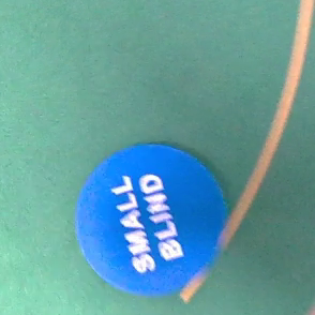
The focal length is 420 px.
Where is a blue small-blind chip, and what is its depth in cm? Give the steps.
Pixel: (150, 219)
Edges: (127, 291), (170, 146)
Apparent span = √((170 - 127)² + (291 - 146)²) = 151 px
Physical span ≈ 5.0 cm
Depth = focal length · physical span / apparent span = 420 · 5.0 / 151 = 13.9 cm
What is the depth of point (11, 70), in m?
0.15
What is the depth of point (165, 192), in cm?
13.9
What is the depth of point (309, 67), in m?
0.14
